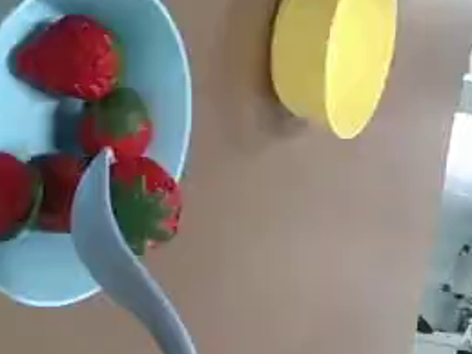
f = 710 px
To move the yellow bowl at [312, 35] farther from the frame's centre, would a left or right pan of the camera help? left
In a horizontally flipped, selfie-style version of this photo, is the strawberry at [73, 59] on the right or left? right
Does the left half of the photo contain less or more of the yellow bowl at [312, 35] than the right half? less
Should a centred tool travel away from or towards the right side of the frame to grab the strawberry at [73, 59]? away from
